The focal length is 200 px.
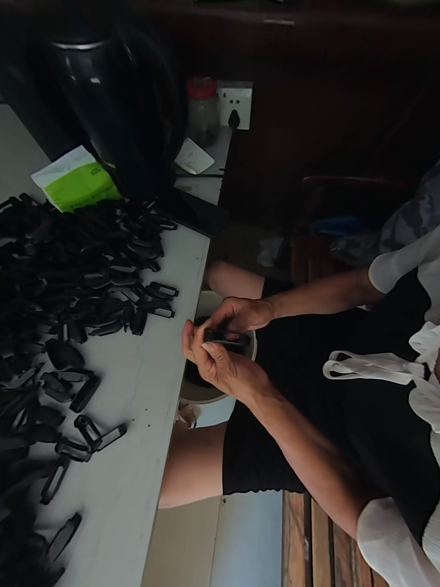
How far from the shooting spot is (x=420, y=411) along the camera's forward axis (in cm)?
16.8

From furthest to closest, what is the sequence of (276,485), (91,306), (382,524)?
(276,485) → (91,306) → (382,524)

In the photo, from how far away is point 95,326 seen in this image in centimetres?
35.8

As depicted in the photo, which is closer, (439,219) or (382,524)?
(382,524)

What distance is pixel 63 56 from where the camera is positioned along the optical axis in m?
0.27

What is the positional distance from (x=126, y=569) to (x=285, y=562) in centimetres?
41.3

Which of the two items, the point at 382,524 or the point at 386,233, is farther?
the point at 386,233

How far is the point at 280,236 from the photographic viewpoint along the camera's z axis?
103.7cm

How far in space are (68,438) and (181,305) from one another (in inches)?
10.45

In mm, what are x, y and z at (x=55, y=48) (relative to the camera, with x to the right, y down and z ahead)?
(-217, -323, 265)

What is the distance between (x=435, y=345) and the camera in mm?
180

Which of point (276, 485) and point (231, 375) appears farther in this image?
point (276, 485)

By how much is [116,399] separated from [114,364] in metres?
0.06

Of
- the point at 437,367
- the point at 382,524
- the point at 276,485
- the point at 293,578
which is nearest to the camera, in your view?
the point at 437,367

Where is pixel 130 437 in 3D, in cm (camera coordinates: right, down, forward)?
(-13.7, 22.1, 30.9)

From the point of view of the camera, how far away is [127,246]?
0.39m

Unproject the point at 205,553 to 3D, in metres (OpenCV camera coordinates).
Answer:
(-0.048, 0.873, 0.677)

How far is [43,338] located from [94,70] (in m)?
0.43

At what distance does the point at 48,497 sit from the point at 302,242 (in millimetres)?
831

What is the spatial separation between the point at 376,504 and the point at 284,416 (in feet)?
0.40

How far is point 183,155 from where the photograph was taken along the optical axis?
0.51m

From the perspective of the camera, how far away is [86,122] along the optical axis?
34.5 cm

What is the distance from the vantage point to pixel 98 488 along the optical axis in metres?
0.29
